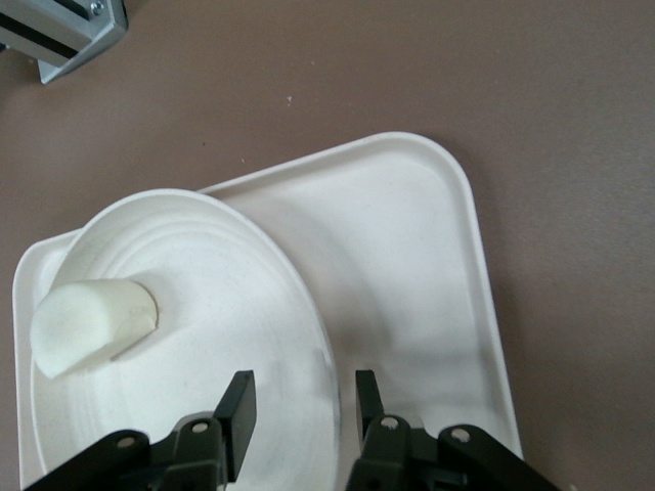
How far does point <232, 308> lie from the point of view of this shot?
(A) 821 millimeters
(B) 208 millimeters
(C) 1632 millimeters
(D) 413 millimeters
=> (B)
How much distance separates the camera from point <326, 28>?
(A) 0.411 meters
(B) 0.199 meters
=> (B)
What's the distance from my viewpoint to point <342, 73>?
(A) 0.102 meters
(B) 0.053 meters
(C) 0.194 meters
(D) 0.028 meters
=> (C)
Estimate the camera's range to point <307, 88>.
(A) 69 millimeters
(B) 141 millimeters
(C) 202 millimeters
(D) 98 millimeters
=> (C)
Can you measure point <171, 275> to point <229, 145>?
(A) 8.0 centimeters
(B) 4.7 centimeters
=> (A)
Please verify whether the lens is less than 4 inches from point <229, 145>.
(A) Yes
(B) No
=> (B)
